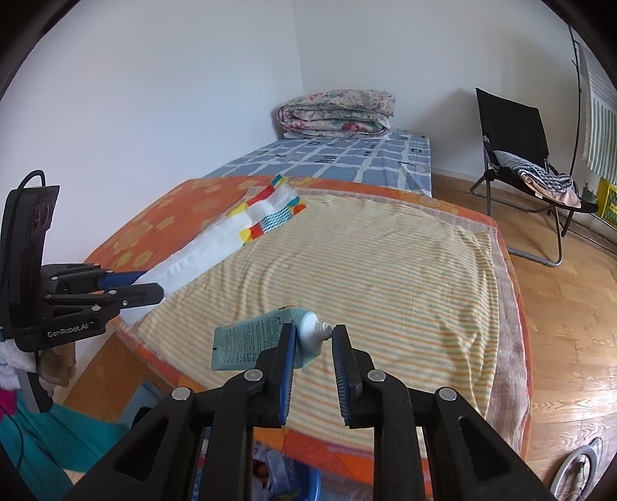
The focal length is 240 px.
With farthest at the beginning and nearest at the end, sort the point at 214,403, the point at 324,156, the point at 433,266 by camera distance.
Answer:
1. the point at 324,156
2. the point at 433,266
3. the point at 214,403

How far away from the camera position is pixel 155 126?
2.307ft

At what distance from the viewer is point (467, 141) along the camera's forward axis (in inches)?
51.26

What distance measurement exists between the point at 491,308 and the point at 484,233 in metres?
0.211

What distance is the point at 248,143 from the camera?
4.095ft

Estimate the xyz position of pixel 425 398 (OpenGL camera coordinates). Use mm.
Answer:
(38, -43, -63)

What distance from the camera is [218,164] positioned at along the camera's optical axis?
109.4 centimetres

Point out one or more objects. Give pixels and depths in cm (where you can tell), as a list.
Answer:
- teal tube [262, 339]: 13.6 cm
- black folding chair [513, 127]
- yellow striped sheet [378, 270]: 36.9 cm
- folded quilt [336, 114]: 123.3 cm

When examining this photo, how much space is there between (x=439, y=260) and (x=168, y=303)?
0.474 metres

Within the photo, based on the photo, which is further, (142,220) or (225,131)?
(225,131)

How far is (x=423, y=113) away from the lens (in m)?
1.334

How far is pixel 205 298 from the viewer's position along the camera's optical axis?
1.160ft

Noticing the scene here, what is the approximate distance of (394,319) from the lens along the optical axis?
0.987 ft

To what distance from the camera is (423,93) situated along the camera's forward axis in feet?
4.059

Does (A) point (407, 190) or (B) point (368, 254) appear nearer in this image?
(B) point (368, 254)

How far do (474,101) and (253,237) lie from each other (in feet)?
6.269

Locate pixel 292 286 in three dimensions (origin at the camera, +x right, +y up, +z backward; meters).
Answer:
(-0.028, -0.028, -0.359)

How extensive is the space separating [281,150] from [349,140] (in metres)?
0.421
